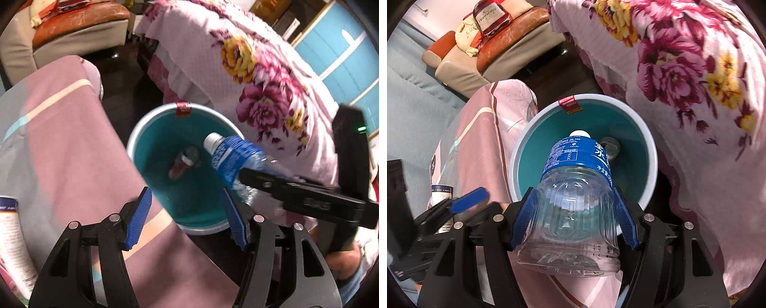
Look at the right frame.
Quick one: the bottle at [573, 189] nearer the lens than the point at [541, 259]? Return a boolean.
false
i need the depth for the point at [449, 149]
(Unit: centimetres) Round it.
28
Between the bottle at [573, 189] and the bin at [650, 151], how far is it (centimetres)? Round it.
12
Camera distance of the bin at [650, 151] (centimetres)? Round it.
16
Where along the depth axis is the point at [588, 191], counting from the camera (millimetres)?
95
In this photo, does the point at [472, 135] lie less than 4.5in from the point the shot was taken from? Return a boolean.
false
